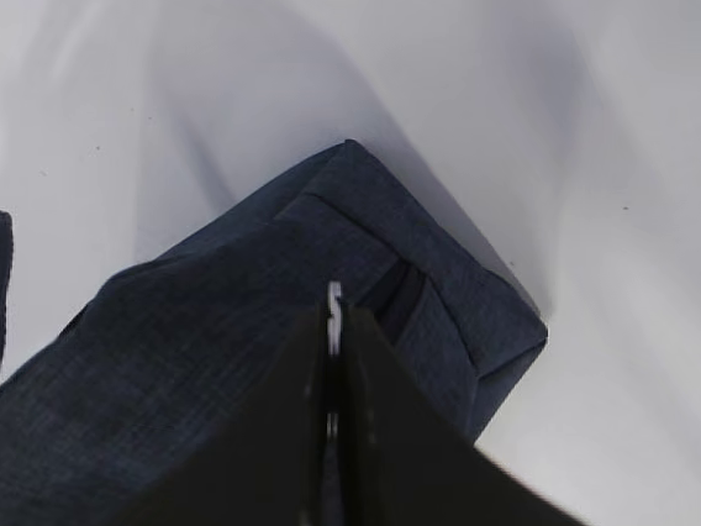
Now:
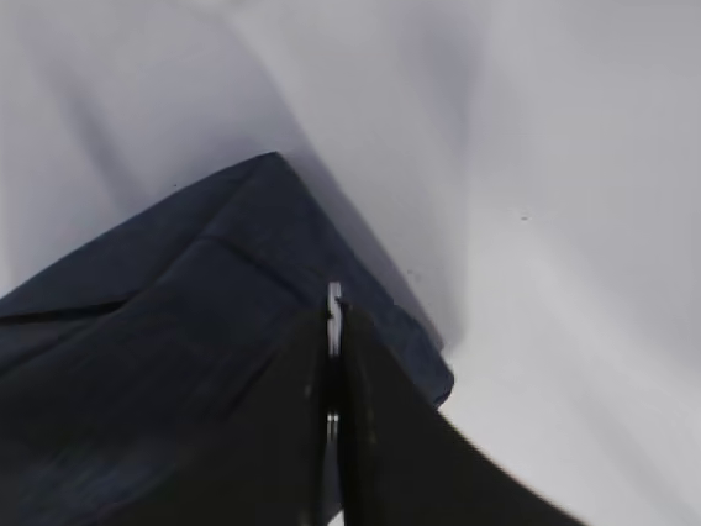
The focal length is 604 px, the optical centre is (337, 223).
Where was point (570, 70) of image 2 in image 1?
[687, 57]
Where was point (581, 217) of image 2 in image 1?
[691, 203]
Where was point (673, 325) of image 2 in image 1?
out of view
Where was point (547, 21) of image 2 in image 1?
[665, 9]
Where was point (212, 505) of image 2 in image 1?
on the gripper
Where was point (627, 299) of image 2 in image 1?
out of view
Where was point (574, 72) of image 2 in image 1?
[691, 58]
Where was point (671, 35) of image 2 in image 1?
out of view
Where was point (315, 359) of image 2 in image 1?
on the gripper
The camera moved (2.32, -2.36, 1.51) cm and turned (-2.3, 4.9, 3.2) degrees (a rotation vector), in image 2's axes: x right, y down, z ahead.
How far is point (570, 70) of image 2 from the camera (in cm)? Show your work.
Same point in image 1: (687, 57)
Lens distortion: small
Without the rotation = (687, 57) rotated by (2.3, -4.9, -3.2) degrees = (615, 21)
Disparity in y = 21 - 70 = -49 px
Pixels from centre = 21 - 223 = -202 px
Depth = (focal length * move down - pixels from centre * move ahead) / disparity = (604 * (-2.36) - (-202) * 1.51) / (-49) = (-1425.44 - (-305.02)) / (-49) = -1120.42 / (-49) = 22.9 cm
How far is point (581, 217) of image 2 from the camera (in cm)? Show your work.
Same point in image 1: (691, 203)
Lens distortion: small
Without the rotation = (691, 203) rotated by (2.3, -4.9, -3.2) degrees = (623, 163)
Disparity in y = 163 - 217 = -54 px
Pixels from centre = 163 - 223 = -60 px
Depth = (focal length * move down - pixels from centre * move ahead) / disparity = (604 * (-2.36) - (-60) * 1.51) / (-54) = (-1425.44 - (-90.6)) / (-54) = -1334.84 / (-54) = 24.7 cm
